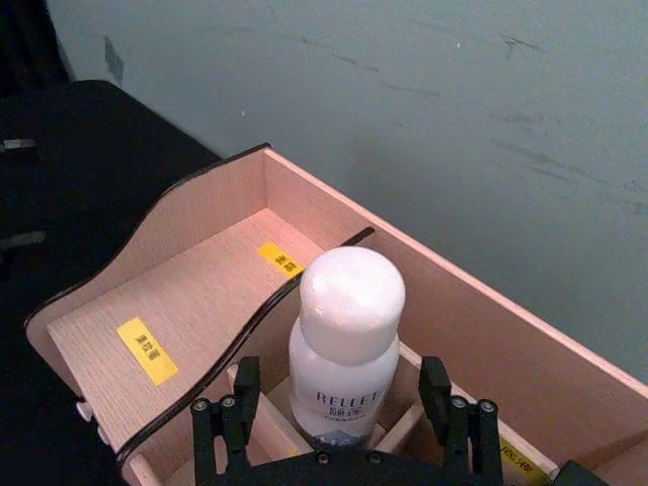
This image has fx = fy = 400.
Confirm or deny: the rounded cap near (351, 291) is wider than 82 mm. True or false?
false
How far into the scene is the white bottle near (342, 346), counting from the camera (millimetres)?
130 mm
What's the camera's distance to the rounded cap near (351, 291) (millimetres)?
127 mm
